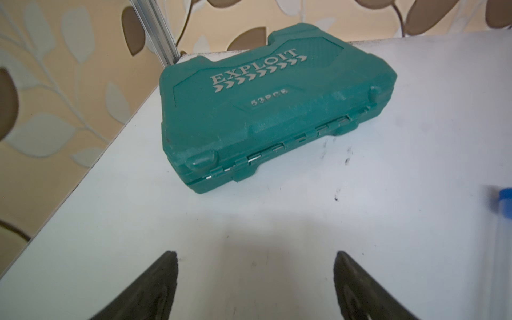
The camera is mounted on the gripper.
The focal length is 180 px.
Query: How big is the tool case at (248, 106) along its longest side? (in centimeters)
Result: About 23.3 cm
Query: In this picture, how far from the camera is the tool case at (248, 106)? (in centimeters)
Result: About 17.3 cm
